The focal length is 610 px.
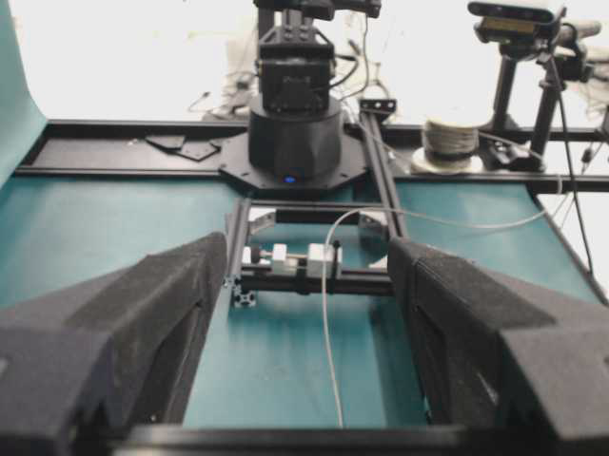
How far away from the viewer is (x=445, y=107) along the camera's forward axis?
0.868 metres

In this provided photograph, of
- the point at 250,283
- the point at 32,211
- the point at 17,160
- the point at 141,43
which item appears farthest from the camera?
the point at 141,43

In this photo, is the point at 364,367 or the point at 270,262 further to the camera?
the point at 270,262

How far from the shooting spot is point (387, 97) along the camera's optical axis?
1042mm

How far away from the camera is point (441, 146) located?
0.837 metres

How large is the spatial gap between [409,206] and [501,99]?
0.275 metres

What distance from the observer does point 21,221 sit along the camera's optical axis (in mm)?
710

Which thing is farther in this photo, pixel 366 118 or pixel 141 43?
pixel 141 43

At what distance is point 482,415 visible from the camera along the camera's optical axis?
0.122m

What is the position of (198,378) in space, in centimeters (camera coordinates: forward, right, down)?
(50.4, -8.0, 12.9)

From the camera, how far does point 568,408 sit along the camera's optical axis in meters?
0.089

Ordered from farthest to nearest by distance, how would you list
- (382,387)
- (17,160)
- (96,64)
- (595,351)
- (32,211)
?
1. (96,64)
2. (17,160)
3. (32,211)
4. (382,387)
5. (595,351)

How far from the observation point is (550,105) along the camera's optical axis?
2.703 ft

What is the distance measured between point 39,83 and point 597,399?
3.956ft

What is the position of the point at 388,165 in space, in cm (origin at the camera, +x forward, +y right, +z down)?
(79.8, 12.5, -7.7)

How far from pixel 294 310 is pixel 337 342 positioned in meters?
0.059

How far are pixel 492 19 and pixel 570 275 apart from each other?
329 mm

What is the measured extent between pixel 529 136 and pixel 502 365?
2.980ft

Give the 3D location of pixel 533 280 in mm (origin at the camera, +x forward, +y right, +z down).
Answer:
(632, 250, 59)

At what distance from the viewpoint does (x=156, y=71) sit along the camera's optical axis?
1208 mm

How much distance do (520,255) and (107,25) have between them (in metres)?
1.232

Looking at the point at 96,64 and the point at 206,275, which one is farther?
the point at 96,64

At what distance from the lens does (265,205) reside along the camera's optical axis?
0.701 meters
